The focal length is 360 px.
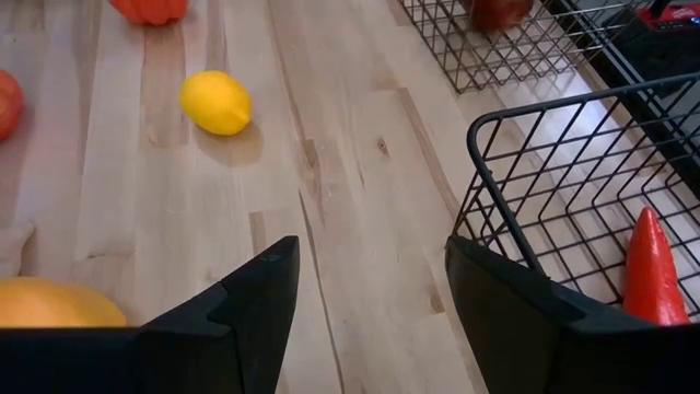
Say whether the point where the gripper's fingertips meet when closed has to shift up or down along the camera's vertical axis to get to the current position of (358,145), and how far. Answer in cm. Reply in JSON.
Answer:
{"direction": "up", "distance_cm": 6.5}

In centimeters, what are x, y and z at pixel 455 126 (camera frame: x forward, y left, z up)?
(35.3, -10.5, 6.8)

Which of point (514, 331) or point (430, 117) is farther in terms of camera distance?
point (430, 117)

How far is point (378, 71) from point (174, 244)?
10.28 inches

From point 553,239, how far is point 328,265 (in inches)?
7.52

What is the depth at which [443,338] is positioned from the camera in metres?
0.256

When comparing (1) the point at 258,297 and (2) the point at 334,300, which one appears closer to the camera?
(1) the point at 258,297

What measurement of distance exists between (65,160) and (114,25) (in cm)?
17.8

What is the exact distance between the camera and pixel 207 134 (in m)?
0.327

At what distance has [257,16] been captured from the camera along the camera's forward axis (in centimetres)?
41.0

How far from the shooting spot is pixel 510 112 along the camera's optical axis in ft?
0.649

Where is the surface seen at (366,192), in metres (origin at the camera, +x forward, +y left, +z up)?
(0.310, -0.015, 0.003)

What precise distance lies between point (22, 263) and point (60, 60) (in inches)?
8.50

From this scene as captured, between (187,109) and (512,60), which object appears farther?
(512,60)

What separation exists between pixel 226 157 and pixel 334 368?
0.195 meters

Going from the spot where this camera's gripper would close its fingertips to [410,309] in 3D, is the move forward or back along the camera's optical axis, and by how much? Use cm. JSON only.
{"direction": "forward", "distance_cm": 15.5}

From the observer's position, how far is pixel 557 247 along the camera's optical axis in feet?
0.970

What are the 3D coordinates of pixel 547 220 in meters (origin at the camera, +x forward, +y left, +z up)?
(0.308, -0.172, -0.022)

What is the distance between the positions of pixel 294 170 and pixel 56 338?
0.927 feet

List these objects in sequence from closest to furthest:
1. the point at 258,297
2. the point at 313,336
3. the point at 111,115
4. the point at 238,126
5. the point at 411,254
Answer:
the point at 258,297 < the point at 313,336 < the point at 411,254 < the point at 238,126 < the point at 111,115

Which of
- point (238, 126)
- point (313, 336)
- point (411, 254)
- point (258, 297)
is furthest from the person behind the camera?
point (238, 126)

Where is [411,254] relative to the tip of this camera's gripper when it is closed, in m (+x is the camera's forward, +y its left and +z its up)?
(0.176, -0.039, -0.028)

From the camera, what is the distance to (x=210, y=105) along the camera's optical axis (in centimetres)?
29.2

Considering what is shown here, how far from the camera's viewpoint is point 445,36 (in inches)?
16.40

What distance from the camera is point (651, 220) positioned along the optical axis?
0.286 metres

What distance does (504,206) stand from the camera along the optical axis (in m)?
0.168

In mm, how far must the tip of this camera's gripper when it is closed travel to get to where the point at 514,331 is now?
44
